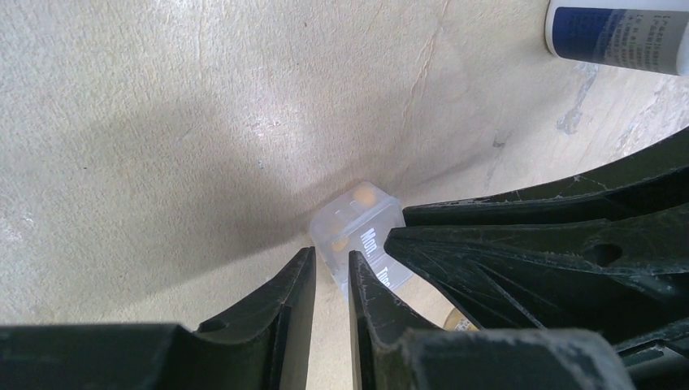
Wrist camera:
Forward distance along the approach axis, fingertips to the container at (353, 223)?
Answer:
1.2 cm
